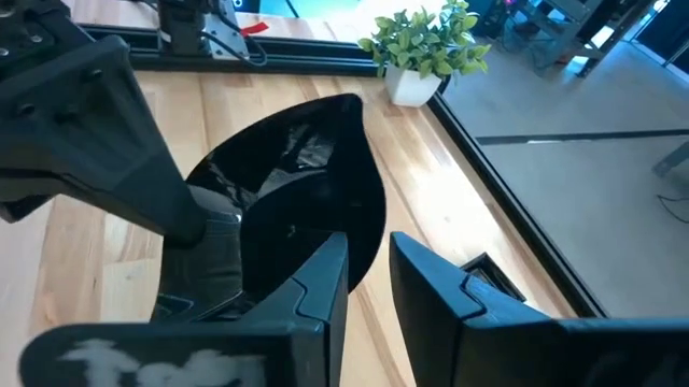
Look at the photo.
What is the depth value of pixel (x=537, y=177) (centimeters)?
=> Around 201.0 cm.
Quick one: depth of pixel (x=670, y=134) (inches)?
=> Its depth is about 113.3 in.
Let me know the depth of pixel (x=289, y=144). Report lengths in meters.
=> Maybe 0.146 m.
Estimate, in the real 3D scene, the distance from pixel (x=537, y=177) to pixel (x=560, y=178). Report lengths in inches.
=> Best guess: 6.7 in.
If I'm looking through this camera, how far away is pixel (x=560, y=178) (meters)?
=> Looks like 2.058 m.
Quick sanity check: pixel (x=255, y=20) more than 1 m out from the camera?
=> no
